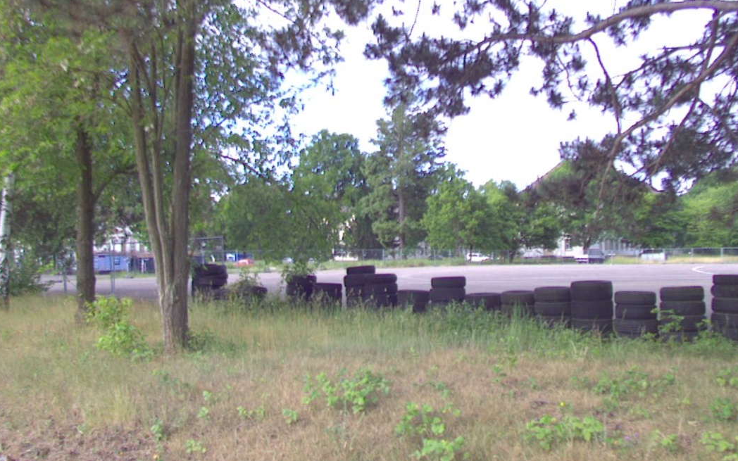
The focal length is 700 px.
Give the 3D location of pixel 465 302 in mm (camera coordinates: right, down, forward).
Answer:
(1630, 1182, 11830)

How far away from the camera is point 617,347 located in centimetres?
890

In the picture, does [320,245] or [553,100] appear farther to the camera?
[320,245]

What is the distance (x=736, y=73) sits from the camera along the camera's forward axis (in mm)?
7740

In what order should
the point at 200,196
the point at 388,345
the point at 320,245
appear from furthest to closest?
the point at 320,245, the point at 200,196, the point at 388,345

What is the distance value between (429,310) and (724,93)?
5869 millimetres

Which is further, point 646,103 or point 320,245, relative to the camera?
point 320,245

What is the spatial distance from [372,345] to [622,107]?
445cm

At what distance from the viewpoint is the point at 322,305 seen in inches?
469

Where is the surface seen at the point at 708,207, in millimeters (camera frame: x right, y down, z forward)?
(3844, -255, 8006)

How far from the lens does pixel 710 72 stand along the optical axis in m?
7.19

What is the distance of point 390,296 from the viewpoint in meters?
13.0

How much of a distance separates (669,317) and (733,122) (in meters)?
2.98

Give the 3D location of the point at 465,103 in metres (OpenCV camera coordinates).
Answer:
(1.27, -1.63, 9.32)

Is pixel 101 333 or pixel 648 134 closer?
pixel 648 134

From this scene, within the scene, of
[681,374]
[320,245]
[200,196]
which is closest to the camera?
[681,374]

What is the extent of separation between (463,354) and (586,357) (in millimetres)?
1477

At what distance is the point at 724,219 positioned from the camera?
317 inches

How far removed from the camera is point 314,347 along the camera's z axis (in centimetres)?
909

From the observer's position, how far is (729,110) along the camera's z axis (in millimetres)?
8054

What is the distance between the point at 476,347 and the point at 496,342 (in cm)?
43

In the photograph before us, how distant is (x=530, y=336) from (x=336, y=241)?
15.1 feet

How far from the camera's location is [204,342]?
9282mm
